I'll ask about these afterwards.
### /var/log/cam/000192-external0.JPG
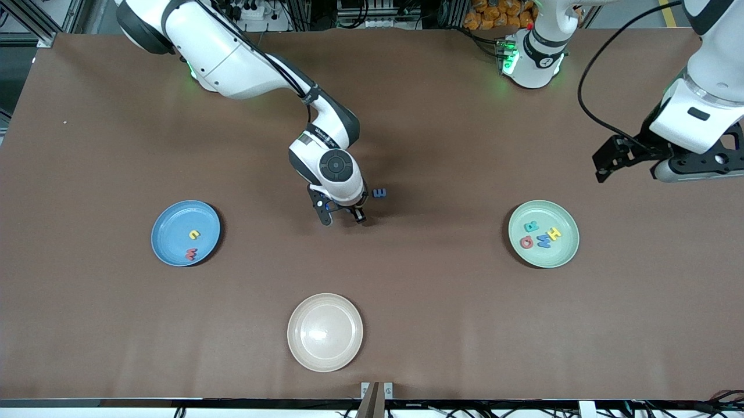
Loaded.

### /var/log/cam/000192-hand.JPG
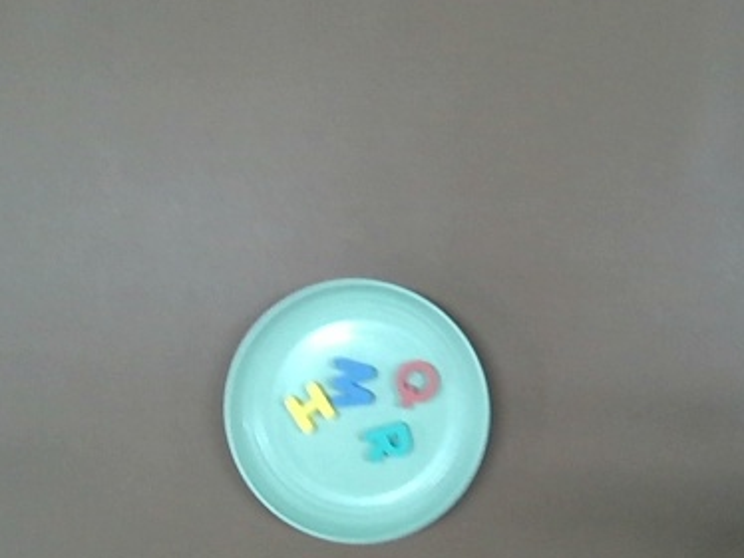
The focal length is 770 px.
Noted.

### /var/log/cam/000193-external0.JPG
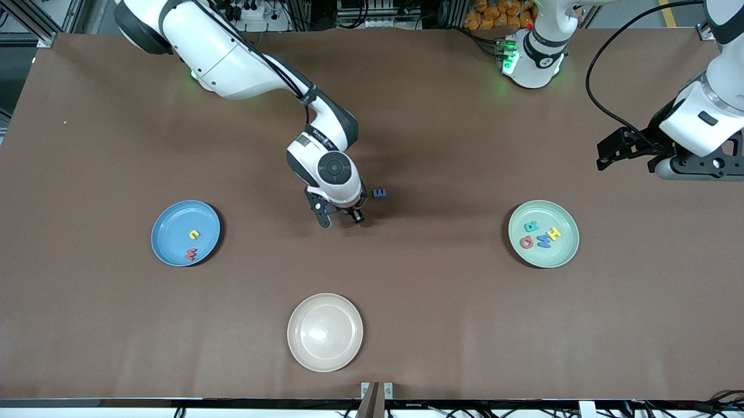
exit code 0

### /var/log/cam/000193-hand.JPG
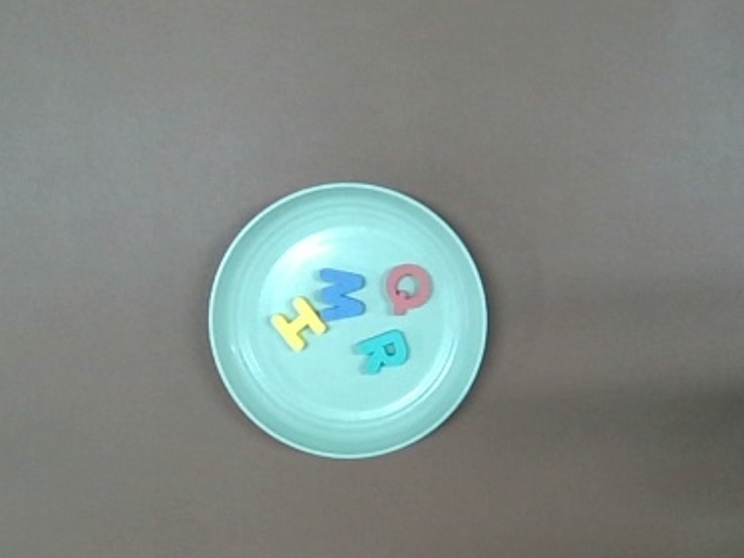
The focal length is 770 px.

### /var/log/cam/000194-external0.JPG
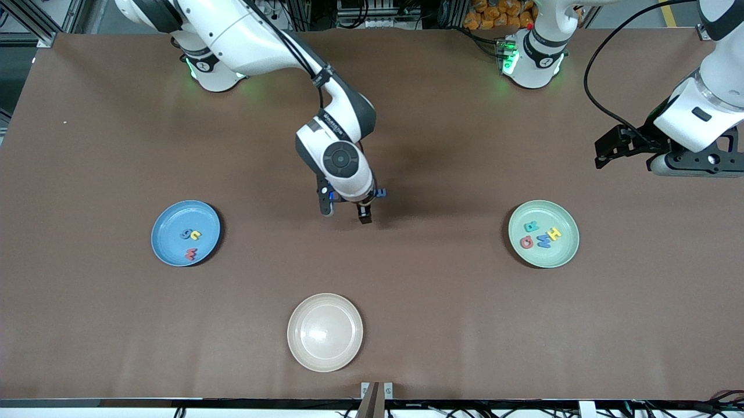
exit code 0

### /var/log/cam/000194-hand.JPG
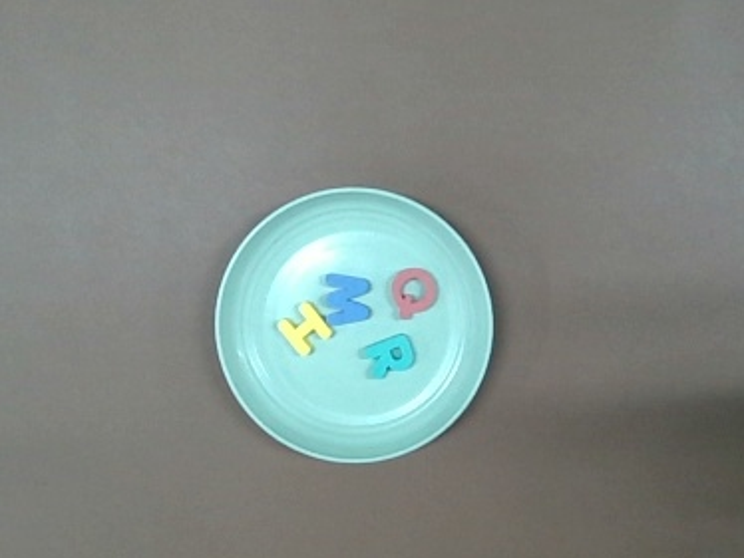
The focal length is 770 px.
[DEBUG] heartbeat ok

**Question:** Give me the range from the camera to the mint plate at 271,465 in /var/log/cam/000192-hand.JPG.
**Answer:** roughly 23.6 inches

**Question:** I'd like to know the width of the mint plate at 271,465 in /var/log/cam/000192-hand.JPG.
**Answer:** roughly 8.0 inches

